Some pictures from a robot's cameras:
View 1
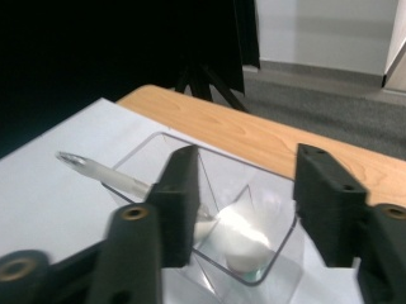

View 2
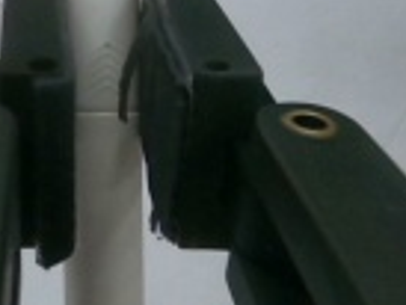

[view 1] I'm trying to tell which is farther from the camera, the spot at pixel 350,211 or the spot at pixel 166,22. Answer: spot at pixel 166,22
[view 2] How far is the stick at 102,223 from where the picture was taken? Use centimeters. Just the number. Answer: 11.2
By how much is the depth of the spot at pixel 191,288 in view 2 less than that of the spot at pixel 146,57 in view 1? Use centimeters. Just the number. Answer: 89.4
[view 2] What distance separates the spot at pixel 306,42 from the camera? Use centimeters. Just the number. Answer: 44.3
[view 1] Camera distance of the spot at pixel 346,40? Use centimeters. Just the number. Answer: 137.5
